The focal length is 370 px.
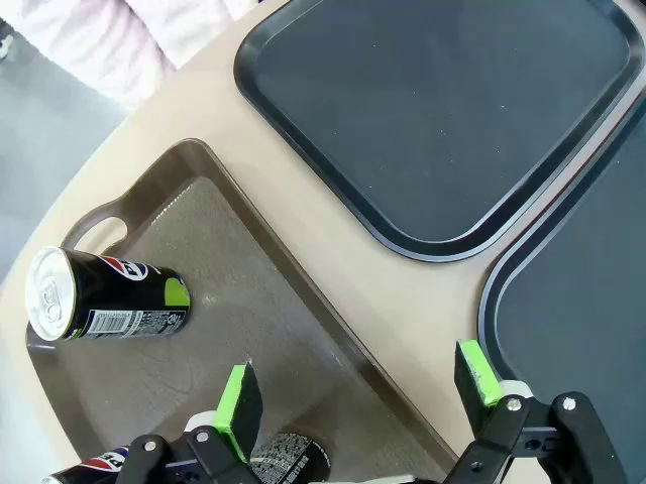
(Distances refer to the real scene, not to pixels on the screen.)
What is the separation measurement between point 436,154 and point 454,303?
0.10 meters

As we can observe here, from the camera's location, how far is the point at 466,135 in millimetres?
243

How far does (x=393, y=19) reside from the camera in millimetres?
267

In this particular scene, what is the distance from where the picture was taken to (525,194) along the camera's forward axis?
230 millimetres

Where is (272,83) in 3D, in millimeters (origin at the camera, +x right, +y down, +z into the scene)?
(-42, -136, 281)

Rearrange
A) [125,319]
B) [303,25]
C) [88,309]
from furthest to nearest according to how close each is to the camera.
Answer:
[303,25], [125,319], [88,309]

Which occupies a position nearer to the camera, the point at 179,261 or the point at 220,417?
the point at 220,417

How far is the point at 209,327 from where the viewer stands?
0.859ft

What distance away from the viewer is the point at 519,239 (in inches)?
8.97

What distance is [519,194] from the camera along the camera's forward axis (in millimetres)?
231

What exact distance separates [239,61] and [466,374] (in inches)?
11.69

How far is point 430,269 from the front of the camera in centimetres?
23.8

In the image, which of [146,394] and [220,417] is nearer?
[220,417]

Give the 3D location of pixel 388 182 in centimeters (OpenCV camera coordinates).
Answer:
(4.5, -4.6, 25.1)

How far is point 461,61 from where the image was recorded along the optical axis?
251mm

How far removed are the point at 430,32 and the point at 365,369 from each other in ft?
0.88

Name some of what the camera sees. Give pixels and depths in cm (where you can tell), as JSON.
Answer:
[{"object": "brown tray", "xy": [232, 303], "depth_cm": 26.0}, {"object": "dark can", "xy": [288, 456]}]

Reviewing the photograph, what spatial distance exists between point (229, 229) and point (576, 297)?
259 millimetres
